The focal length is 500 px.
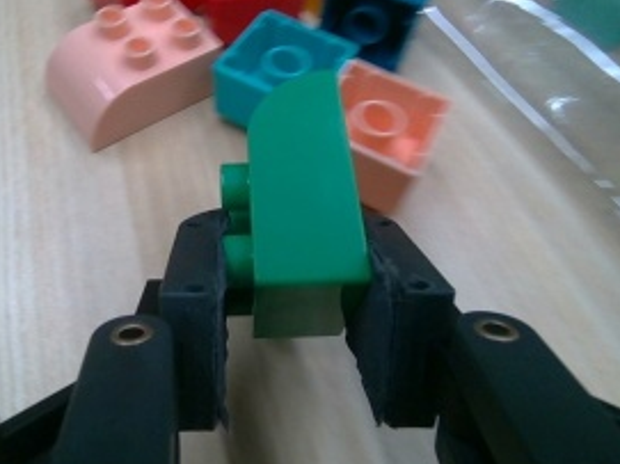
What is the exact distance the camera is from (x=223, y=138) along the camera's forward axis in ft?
0.505

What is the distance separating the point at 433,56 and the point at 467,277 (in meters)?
0.090

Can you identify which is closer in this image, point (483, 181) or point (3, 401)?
point (3, 401)

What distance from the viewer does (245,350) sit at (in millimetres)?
123

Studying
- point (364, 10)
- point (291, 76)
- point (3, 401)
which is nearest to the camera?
point (3, 401)

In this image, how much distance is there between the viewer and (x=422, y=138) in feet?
0.454

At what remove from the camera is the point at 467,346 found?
0.067 metres

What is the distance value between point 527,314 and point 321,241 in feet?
0.276

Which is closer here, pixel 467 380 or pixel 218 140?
pixel 467 380

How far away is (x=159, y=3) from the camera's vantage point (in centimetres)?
15.1

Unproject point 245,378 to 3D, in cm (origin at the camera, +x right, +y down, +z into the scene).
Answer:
(-1.6, 3.5, 12.0)

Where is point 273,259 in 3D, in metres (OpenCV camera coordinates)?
(-0.006, 0.004, 0.079)

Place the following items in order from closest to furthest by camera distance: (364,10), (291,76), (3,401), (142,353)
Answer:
(142,353) → (3,401) → (291,76) → (364,10)

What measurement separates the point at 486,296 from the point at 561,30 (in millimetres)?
127

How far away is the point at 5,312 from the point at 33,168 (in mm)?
45

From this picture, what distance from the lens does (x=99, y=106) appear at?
135mm

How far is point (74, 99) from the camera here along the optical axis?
0.140m

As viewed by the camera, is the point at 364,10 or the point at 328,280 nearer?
the point at 328,280

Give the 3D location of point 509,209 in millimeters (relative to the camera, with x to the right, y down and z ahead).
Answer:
(59, -7, 158)

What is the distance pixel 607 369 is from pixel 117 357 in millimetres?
126

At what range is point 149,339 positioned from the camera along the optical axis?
0.064m

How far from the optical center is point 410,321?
0.074 metres

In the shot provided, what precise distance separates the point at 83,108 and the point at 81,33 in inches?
0.94
